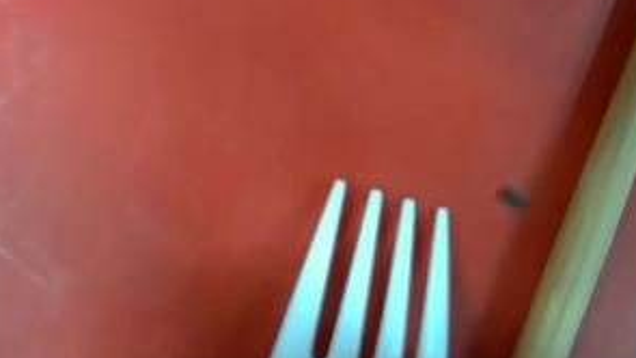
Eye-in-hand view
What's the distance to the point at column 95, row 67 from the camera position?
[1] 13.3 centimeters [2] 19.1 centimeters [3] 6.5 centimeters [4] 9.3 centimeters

4

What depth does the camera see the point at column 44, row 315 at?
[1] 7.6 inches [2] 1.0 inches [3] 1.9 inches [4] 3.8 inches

4

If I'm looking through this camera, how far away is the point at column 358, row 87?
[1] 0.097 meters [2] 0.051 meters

1

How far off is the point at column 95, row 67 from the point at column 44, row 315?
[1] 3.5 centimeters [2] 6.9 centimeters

1

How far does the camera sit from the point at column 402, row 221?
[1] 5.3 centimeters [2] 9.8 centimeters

2

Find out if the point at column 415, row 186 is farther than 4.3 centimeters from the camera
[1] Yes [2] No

1

